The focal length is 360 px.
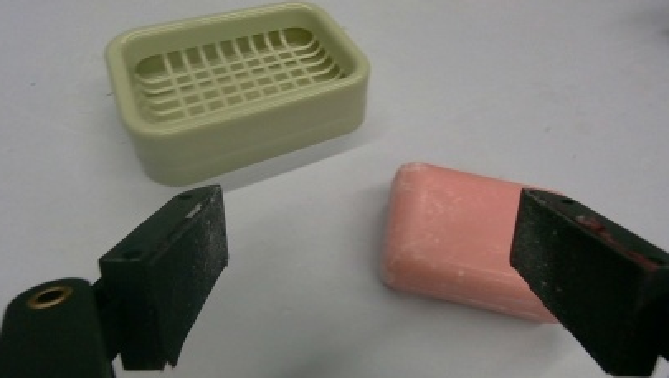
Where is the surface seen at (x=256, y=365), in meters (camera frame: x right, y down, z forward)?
(-0.028, 0.064, 0.130)

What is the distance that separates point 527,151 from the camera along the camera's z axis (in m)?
0.204

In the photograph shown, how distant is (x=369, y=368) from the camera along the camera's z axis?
0.132 m

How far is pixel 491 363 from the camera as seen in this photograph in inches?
5.39

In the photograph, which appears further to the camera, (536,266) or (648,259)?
(536,266)

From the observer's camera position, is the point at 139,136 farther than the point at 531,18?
No

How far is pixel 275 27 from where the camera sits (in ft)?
0.700

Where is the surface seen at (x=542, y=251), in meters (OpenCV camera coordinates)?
(0.046, 0.014, 0.080)

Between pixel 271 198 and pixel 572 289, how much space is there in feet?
0.417

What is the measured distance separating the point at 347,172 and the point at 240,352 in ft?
0.313

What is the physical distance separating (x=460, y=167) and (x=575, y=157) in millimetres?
73

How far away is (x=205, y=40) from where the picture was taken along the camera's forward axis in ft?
0.658

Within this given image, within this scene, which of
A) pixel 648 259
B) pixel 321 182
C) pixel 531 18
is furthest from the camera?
pixel 531 18

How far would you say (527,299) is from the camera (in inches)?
5.12

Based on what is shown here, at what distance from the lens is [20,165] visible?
171mm

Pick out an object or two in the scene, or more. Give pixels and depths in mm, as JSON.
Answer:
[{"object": "soap dish", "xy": [235, 86], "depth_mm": 190}]

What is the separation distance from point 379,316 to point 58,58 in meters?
0.239

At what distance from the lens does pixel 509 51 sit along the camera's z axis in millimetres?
261
